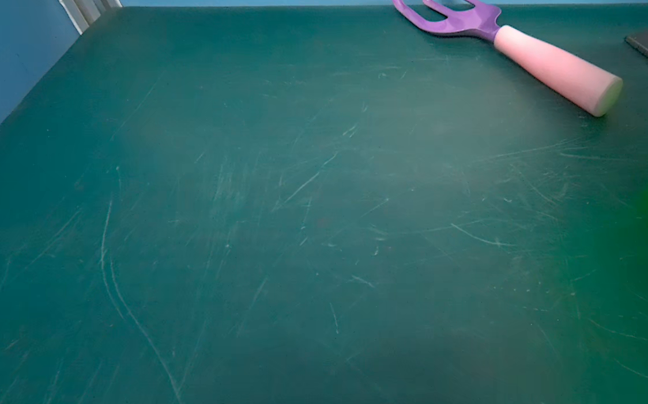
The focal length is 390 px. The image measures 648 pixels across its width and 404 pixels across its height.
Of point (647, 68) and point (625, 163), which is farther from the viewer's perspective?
point (647, 68)

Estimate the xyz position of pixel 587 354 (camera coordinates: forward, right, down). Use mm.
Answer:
(148, 113, 62)

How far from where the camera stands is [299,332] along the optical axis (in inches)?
7.15

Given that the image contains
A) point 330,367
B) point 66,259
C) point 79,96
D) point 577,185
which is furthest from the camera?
point 79,96

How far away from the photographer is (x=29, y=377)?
0.656 ft

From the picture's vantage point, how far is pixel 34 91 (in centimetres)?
35.4

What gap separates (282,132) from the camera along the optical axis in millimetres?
273

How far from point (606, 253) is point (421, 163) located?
0.371 feet

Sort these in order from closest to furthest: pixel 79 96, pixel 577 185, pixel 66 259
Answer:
pixel 577 185 → pixel 66 259 → pixel 79 96

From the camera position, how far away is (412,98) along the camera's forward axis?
272 mm

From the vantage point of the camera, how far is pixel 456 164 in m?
0.226

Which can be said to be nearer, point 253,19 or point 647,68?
point 647,68

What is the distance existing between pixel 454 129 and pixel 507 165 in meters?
0.045

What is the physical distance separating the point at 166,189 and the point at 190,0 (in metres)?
0.246

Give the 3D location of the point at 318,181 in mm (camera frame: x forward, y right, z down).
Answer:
(239, -1, -11)

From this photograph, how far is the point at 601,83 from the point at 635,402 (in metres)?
0.184

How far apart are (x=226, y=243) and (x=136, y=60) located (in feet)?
0.691

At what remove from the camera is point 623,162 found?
202mm

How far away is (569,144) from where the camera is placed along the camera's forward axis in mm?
219

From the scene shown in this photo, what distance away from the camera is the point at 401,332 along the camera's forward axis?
0.171m

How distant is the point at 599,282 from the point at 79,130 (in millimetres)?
339

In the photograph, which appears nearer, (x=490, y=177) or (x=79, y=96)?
(x=490, y=177)

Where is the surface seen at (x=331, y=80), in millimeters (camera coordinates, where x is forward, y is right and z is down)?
(300, 8, -86)
